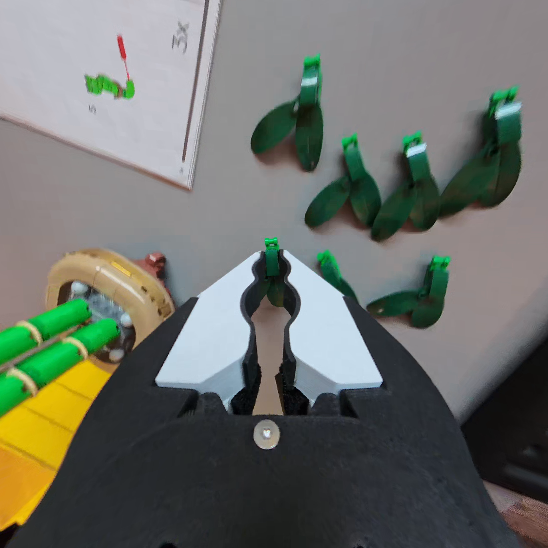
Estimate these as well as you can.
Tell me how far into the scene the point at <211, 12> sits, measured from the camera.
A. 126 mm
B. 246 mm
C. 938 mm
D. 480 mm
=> A.
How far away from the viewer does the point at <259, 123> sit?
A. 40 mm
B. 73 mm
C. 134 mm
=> C.
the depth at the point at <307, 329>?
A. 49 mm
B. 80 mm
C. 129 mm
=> B.
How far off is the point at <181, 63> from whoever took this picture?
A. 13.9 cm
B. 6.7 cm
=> A.
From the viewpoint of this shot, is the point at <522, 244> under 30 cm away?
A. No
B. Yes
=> B.
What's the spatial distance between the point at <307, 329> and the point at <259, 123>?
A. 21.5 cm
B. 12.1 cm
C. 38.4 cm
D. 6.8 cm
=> B.
